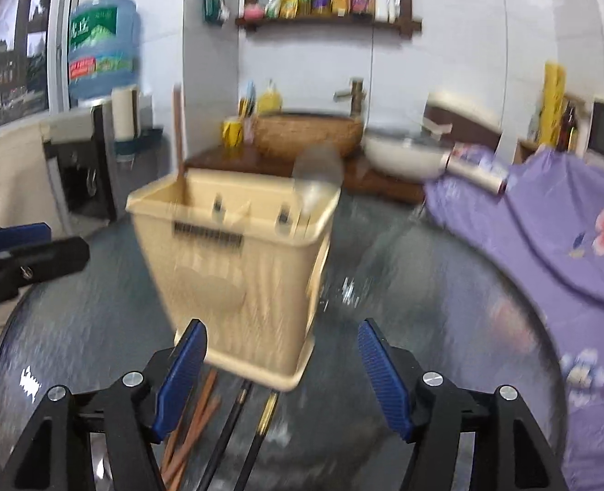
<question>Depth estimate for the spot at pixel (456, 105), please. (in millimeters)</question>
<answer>It's 764 mm away.</answer>
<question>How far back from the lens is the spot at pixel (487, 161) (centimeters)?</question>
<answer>I'd say 64.1 cm.</answer>
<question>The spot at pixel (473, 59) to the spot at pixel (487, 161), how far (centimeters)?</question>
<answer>I'd say 58.9 cm.</answer>
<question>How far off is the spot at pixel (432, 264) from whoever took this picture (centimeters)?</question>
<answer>Around 41.6 cm.</answer>
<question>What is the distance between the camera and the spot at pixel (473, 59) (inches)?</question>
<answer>32.0 in from the camera.</answer>
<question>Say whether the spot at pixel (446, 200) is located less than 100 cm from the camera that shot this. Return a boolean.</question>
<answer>true</answer>
